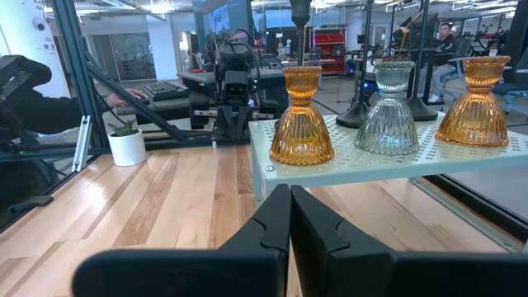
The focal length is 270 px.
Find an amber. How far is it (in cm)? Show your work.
Position in the image: (473, 123)
Endpoints: (471, 145), (473, 58)
Apparent size = sqrt((473 - 471)^2 + (145 - 58)^2) = 87 px
Actual size ≈ 9.3 cm
Distance from the camera = focal length * actual size / apparent size = 270 * 9.3 / 87 = 28.9 cm
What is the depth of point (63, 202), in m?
0.486
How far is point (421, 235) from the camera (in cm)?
36.3
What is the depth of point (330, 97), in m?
5.276
